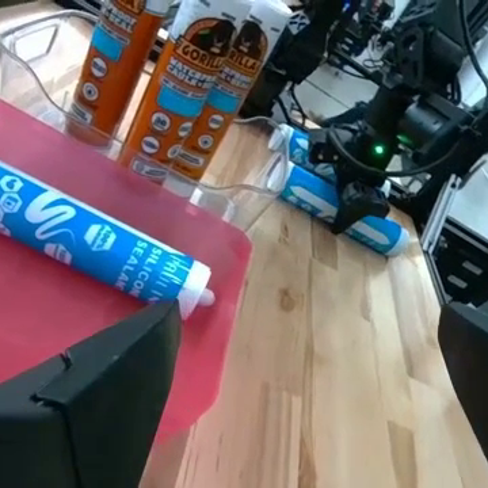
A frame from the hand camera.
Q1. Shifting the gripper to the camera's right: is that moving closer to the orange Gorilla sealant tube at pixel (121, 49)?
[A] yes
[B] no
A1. [B] no

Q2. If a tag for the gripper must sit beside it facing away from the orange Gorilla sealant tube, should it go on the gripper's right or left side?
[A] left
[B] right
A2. [B] right

